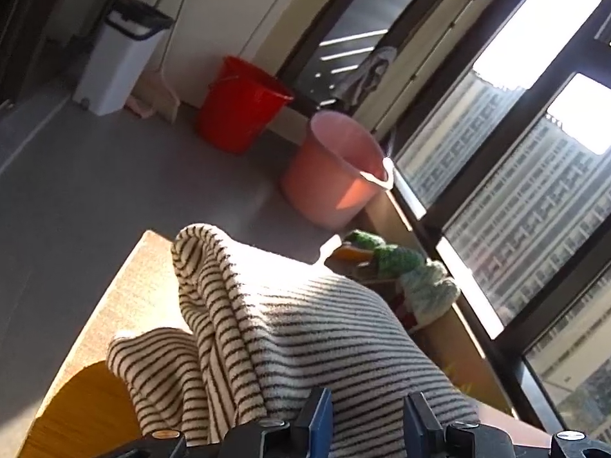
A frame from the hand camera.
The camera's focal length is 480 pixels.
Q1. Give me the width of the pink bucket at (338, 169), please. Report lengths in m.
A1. 0.35 m.

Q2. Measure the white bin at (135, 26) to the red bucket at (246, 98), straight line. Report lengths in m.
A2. 0.56 m.

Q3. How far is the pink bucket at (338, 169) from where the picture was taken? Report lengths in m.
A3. 1.76 m.

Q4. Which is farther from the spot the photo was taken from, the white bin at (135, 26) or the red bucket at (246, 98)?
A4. The red bucket.

